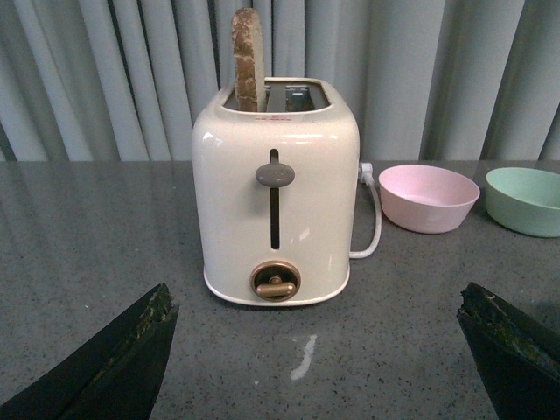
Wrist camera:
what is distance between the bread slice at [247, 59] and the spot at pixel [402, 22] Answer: 33.3 centimeters.
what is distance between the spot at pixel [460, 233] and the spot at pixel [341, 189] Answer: 23.8 centimeters.
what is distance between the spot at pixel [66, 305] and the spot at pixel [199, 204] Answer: 16.3 centimeters.
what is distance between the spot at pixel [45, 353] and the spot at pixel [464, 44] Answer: 65.1 centimeters.
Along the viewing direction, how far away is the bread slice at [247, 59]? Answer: 28.2 centimeters.
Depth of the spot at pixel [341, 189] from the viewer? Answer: 24.6 centimeters.
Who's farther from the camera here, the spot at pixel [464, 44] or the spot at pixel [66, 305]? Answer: The spot at pixel [464, 44].
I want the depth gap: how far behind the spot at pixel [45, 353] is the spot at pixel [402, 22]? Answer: 23.5 centimeters.
